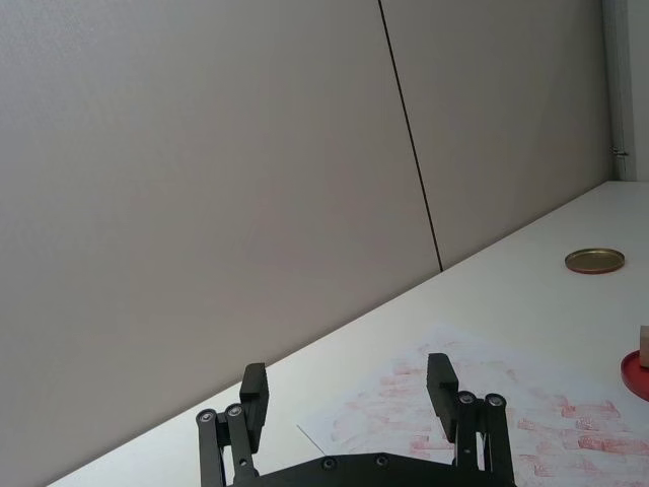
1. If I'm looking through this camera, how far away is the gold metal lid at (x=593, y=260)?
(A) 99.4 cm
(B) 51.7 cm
B
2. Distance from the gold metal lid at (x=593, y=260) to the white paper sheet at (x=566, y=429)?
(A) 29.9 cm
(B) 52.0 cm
A
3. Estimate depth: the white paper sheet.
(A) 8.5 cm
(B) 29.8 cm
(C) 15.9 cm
B
